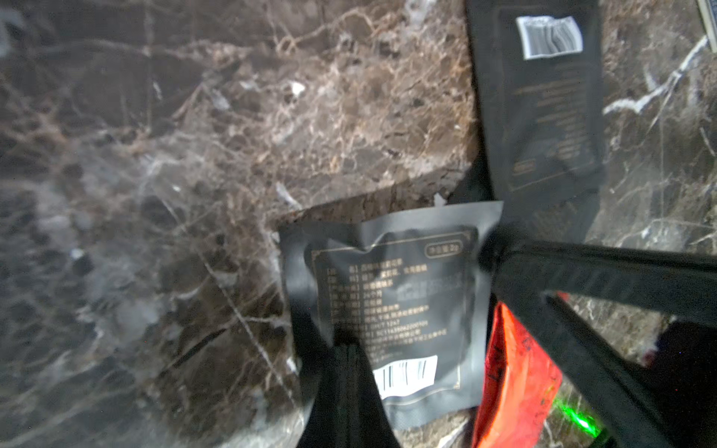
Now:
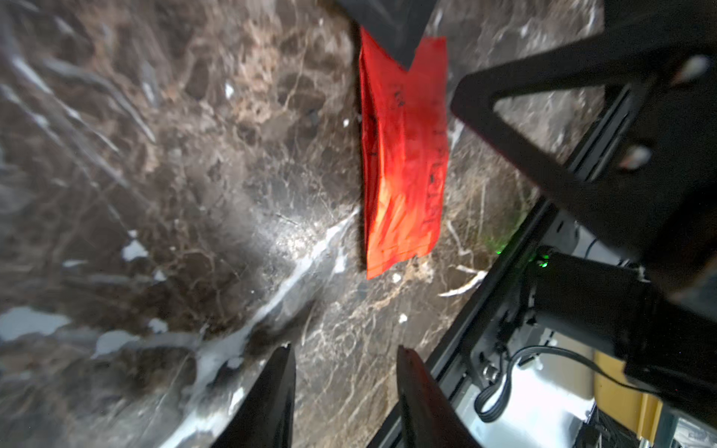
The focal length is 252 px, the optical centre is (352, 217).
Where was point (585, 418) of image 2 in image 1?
out of view
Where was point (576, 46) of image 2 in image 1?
moved
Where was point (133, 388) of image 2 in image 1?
out of view
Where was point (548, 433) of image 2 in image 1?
out of view
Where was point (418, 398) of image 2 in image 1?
on the gripper
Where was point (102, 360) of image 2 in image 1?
out of view
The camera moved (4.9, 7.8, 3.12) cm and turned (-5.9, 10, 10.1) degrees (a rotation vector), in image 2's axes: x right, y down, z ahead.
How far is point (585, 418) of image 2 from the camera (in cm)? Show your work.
In image 1: out of view, so can't triangulate
Depth by eye: about 49.5 cm
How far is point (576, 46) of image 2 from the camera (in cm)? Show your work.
In image 1: it moved, so can't triangulate
Depth by eye: about 7.5 cm
